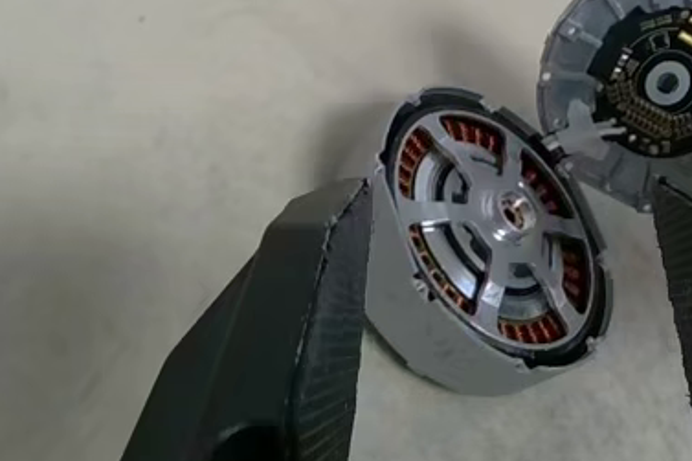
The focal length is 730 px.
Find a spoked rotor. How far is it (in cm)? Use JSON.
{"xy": [500, 226], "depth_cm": 21.0}
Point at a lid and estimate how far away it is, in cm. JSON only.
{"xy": [672, 67], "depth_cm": 23.1}
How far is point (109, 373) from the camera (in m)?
0.139
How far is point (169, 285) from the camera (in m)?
0.157
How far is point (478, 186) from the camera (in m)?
0.214
